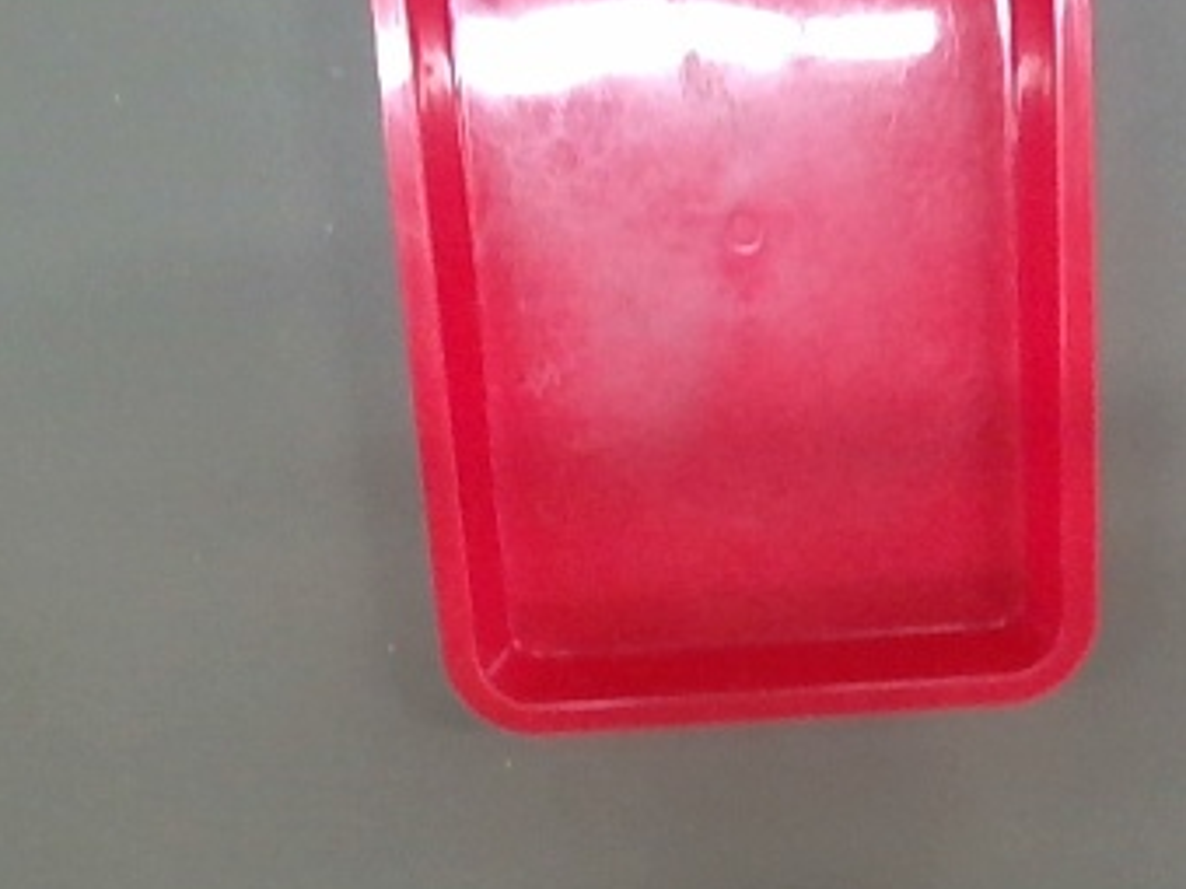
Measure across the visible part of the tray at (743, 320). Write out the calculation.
Real span: about 26.1 cm
Edge pixels: (403, 306), (1091, 264)
Apparent span = sqrt((1091 - 403)^2 + (306 - 264)^2) = 689 px
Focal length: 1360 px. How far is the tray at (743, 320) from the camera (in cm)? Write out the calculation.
Distance = focal length * real span / apparent span = 1360 * 26.1 / 689 = 51.5 cm
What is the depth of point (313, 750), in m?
0.583
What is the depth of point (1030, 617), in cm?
56.3
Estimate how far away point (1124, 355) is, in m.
0.550
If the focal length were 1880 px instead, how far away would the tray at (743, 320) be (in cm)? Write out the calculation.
Distance = focal length * real span / apparent span = 1880 * 26.1 / 689 = 71.2 cm
